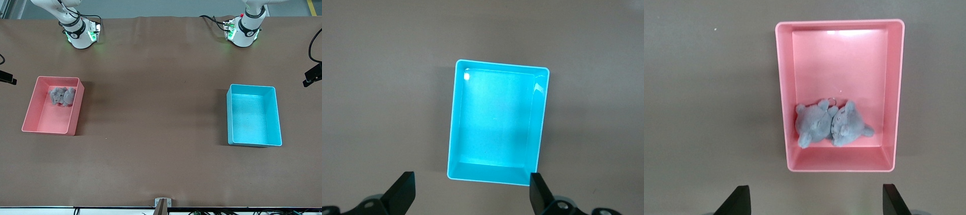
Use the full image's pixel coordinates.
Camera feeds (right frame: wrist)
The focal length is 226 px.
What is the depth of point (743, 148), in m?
0.61
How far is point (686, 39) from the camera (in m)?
0.53
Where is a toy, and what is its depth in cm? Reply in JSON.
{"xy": [831, 124], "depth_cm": 53.4}
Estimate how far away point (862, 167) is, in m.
0.52
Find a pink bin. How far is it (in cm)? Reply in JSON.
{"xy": [839, 59], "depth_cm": 52.9}
